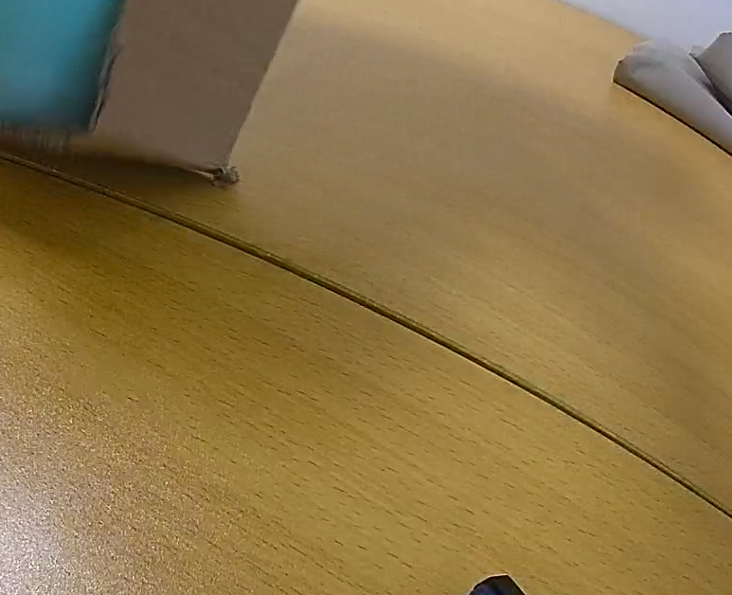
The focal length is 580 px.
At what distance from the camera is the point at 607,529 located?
0.14m

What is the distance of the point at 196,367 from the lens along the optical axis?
0.15 meters

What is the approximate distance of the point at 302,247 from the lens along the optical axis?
0.20 metres

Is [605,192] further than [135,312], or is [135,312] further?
[605,192]

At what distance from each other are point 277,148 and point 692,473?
7.86 inches

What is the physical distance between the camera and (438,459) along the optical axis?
0.474 feet

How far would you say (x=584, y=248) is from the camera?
234mm

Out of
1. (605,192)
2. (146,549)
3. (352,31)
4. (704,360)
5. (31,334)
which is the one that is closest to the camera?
(146,549)

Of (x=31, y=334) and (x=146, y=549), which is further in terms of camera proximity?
(x=31, y=334)

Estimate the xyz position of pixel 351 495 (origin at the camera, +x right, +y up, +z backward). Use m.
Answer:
(-0.002, -0.046, -0.132)

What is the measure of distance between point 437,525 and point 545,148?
0.765ft

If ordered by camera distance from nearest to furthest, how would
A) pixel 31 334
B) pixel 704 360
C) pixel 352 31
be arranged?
pixel 31 334
pixel 704 360
pixel 352 31

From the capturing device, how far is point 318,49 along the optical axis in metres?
0.35

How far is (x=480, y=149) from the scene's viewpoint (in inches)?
11.09

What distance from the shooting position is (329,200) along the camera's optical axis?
22.1 centimetres

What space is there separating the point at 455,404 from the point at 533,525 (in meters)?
0.04

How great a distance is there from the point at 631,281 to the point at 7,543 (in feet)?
0.77

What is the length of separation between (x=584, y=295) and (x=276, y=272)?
0.372 ft

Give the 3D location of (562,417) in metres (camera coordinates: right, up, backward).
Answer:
(0.059, -0.032, -0.164)

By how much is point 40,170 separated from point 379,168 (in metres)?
0.14

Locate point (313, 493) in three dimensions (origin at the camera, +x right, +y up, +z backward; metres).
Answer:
(-0.011, -0.045, -0.131)

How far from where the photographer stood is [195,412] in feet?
0.46
